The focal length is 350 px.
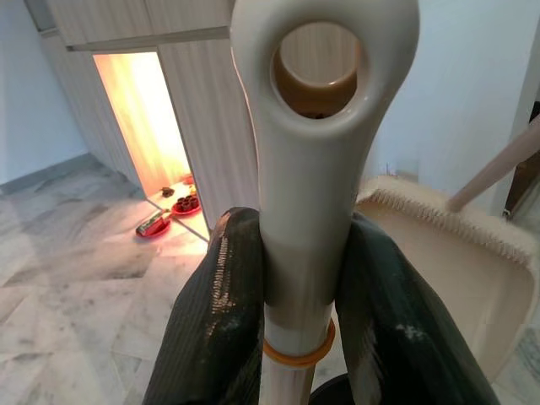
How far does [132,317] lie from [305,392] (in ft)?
3.600

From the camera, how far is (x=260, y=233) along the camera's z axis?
0.080 m

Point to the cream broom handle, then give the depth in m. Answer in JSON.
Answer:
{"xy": [316, 144], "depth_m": 0.062}

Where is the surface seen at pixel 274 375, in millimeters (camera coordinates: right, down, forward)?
(0, 56, 111)

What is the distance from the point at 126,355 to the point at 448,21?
3.978ft

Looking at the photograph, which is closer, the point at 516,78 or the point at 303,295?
the point at 303,295

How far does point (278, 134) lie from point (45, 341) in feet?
4.283

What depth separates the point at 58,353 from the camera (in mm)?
1013

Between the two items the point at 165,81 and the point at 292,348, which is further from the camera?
the point at 165,81

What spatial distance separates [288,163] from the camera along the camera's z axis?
0.065m

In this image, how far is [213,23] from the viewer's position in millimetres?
767

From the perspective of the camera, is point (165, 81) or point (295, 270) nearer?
point (295, 270)

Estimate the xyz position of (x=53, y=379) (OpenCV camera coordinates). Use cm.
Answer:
(-61.2, 48.7, 94.2)

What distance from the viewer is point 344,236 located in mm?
77

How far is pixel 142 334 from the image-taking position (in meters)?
1.030

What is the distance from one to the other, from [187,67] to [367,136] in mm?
939

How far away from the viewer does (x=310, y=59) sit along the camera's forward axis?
0.872 meters

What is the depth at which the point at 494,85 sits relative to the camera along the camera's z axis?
798 millimetres

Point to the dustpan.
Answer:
(439, 261)
